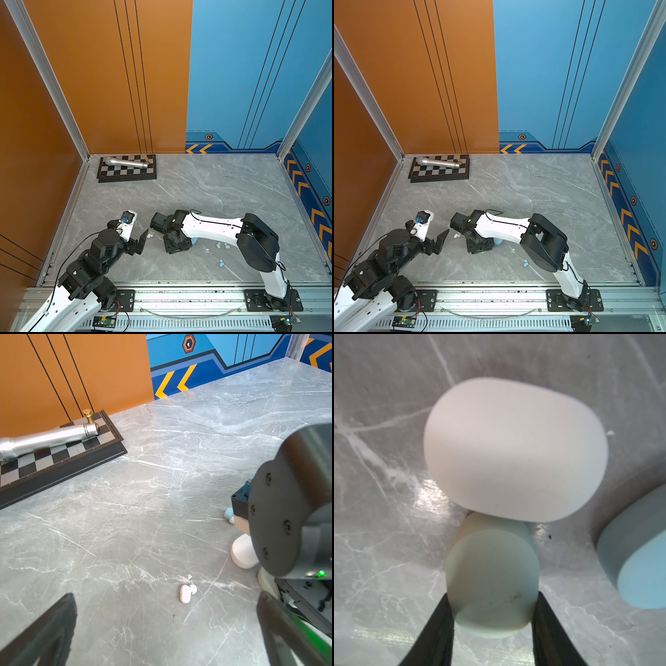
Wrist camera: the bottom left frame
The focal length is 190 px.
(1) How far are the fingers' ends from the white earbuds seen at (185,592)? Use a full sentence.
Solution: The gap from the gripper tips to the white earbuds seen at (185,592) is around 17.6 cm.
